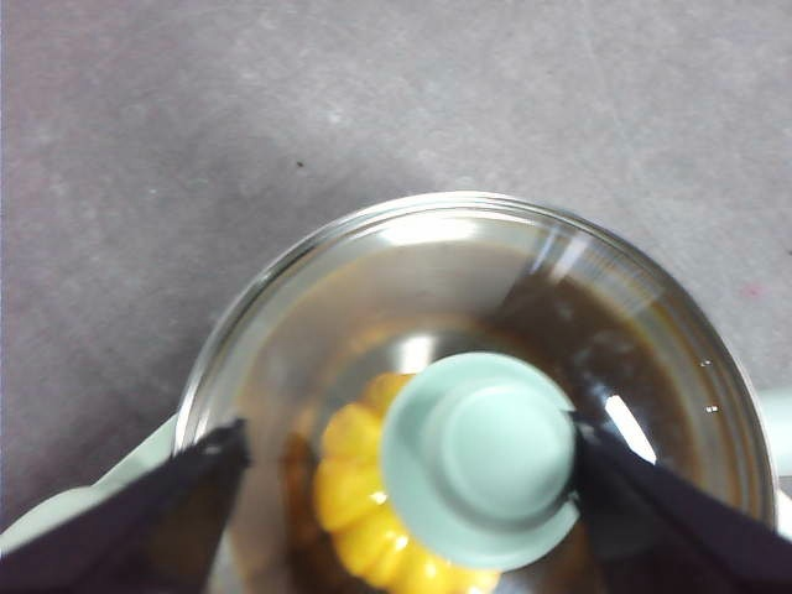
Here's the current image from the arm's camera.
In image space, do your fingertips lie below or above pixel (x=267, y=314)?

Below

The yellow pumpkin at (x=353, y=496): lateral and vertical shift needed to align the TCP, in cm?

Left by 1.7 cm, down by 5.0 cm

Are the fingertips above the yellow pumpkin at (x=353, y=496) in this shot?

Yes

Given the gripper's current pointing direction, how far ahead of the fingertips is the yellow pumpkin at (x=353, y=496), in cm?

3.9 cm

